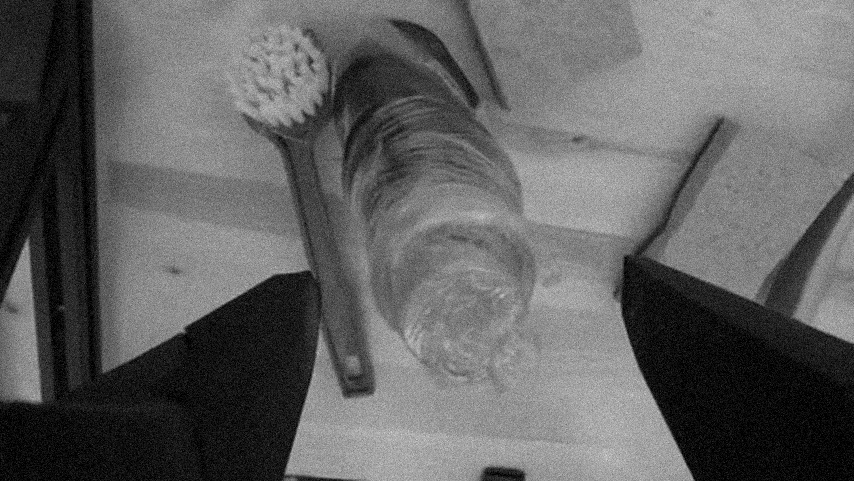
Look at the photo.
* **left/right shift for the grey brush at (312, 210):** Left by 2.2 inches
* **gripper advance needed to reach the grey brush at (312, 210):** 5.1 inches
